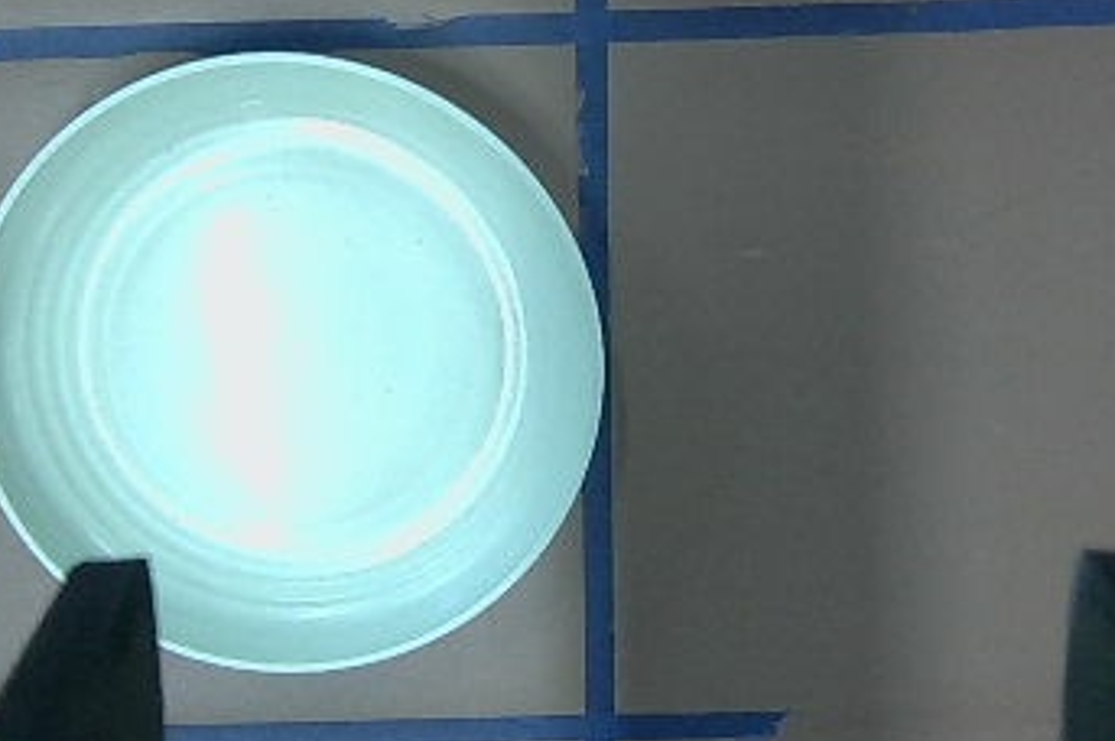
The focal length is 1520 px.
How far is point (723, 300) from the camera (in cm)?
48.9
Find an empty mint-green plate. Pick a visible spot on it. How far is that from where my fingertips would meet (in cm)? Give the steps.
Where the fingertips would meet: at (610, 600), depth ≈ 15.9 cm
Empty mint-green plate: at (287, 359), depth ≈ 48.8 cm
Ahead = object depth − fingertip depth = 48.8 − 15.9 = 32.9 cm
Right of the fingertips ≈ -8.0 cm
Down from the fingertips ≈ 0.2 cm
Total distance = √(ahead² + right² + down²) = √(32.9² + (-8.0)² + 0.2²) = 33.9 cm
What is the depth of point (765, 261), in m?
0.487
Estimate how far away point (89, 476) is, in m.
0.491
